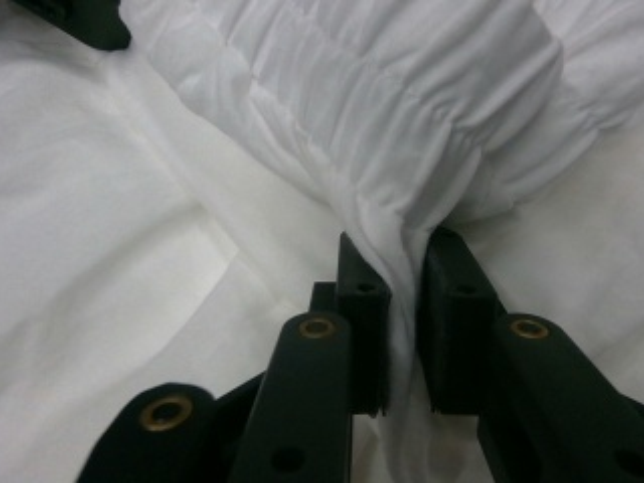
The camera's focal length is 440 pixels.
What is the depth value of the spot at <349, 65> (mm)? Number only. 89
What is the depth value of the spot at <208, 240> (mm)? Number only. 144
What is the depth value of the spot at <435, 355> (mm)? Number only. 79
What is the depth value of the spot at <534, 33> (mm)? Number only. 85
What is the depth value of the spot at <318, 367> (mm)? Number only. 63
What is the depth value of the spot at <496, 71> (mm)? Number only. 85
